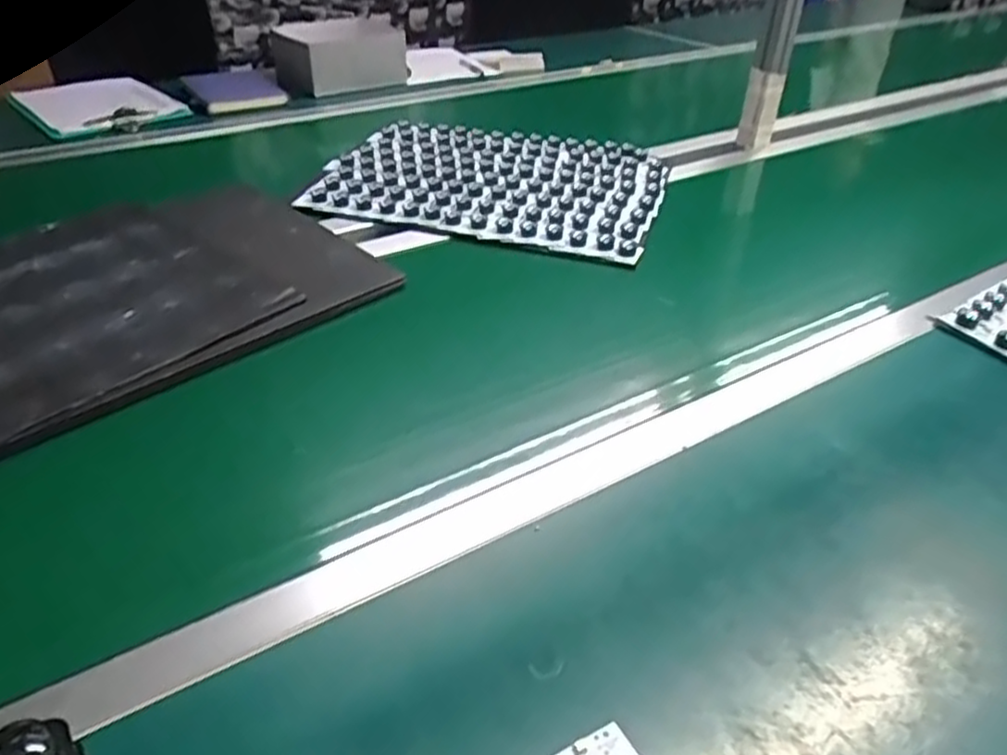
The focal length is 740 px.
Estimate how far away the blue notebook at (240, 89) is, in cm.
139.2
